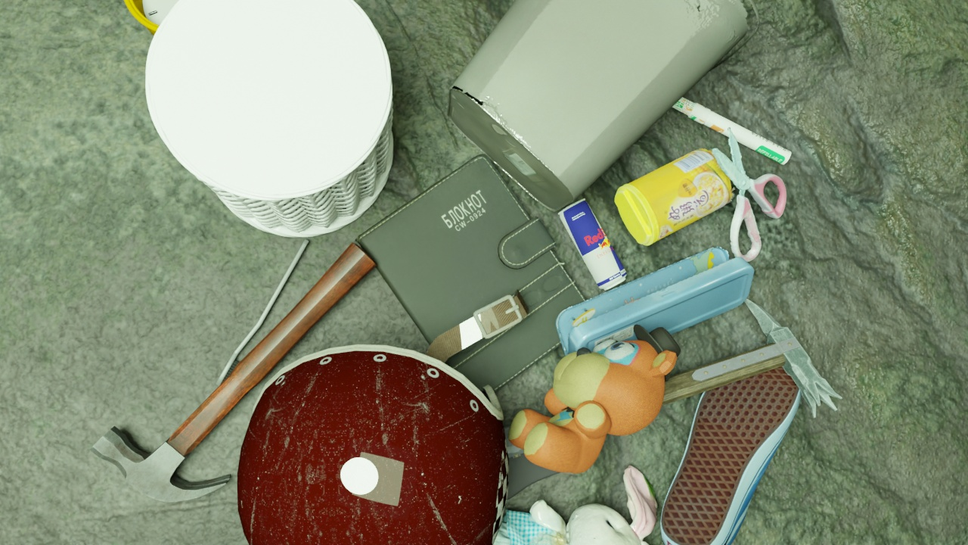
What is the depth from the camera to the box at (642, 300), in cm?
71.3
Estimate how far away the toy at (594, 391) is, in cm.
62.9
